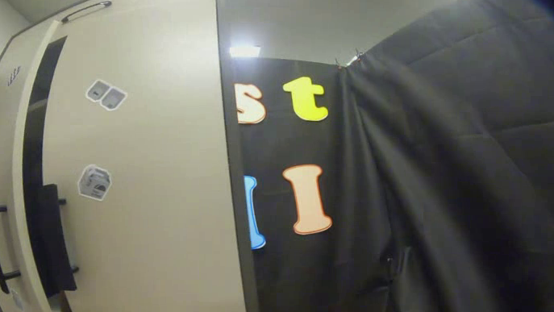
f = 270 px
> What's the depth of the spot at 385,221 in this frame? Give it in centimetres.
It's about 91.5 centimetres away.
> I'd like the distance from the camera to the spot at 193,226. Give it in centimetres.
It's about 25.8 centimetres away.
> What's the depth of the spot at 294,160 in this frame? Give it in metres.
1.012 metres, roughly.
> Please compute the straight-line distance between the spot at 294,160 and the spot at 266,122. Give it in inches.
roughly 8.3 inches
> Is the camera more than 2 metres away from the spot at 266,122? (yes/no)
no
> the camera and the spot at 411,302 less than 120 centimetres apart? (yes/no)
yes
